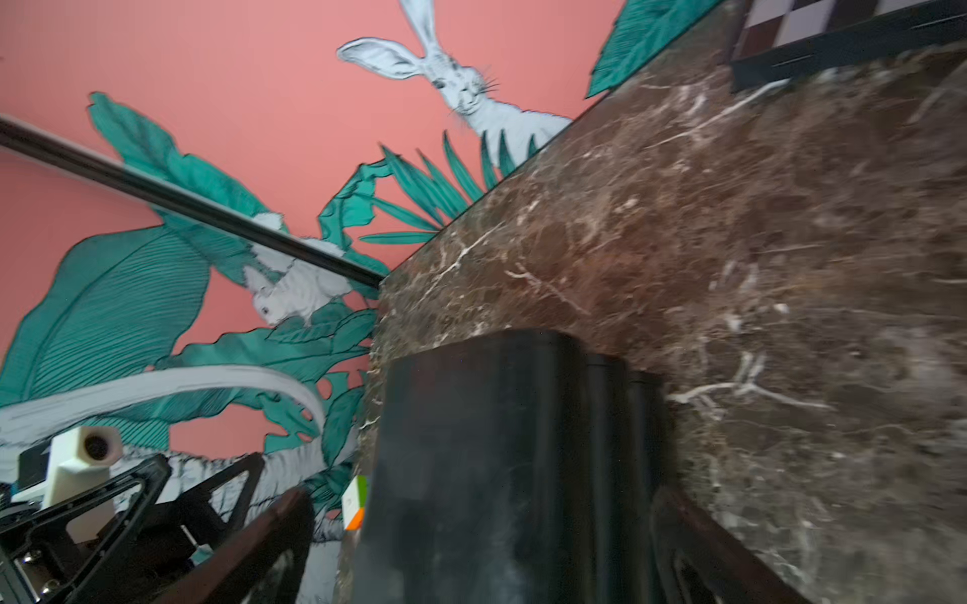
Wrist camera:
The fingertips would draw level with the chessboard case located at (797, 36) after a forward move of 263 mm.
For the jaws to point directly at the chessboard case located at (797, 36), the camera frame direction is up.
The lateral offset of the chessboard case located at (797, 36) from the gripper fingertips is 245 mm to the right.
